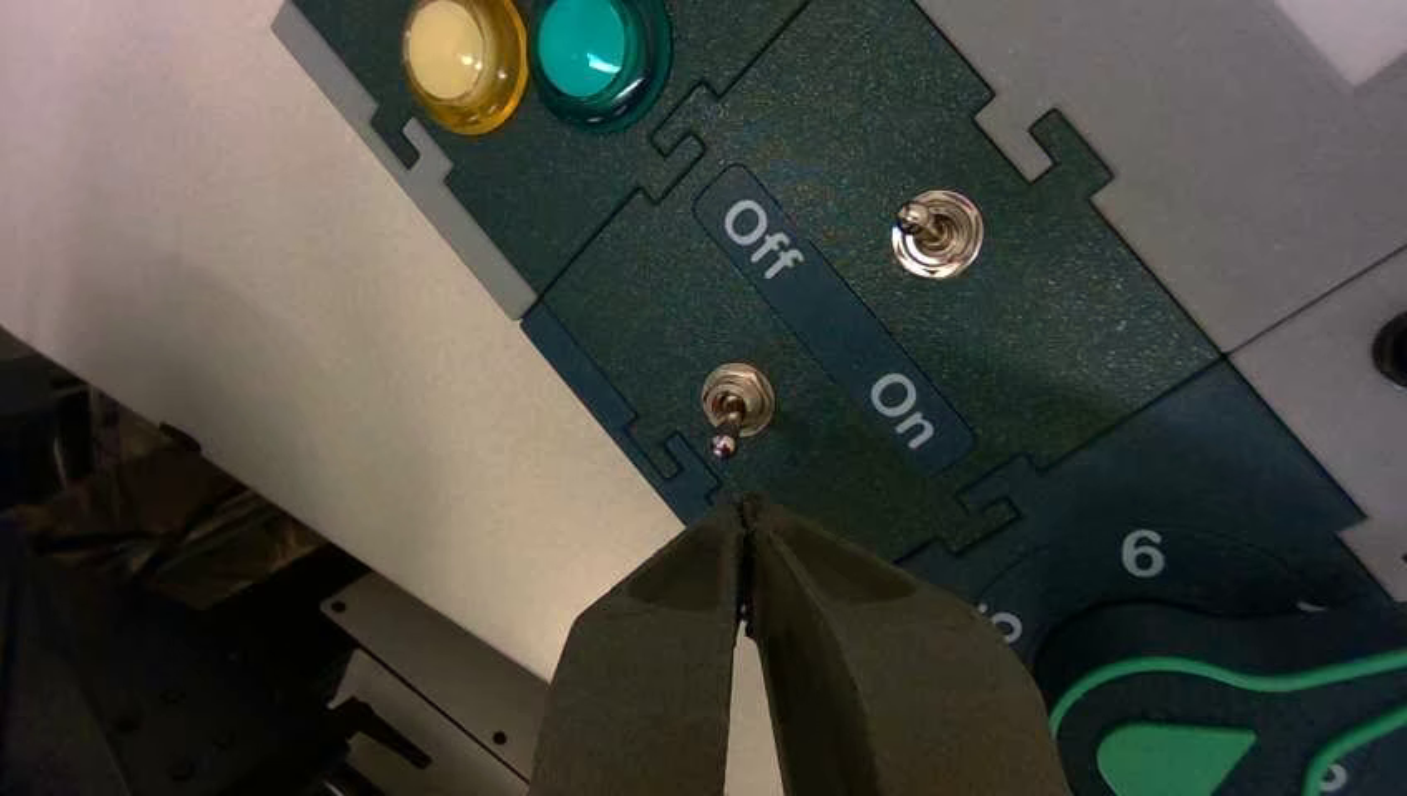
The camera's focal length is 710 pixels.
Question: From the camera's point of view, which is nearer: the bottom switch or the twin toggle?
Answer: The twin toggle

Question: how wide the twin toggle is?
Answer: 1.8 centimetres

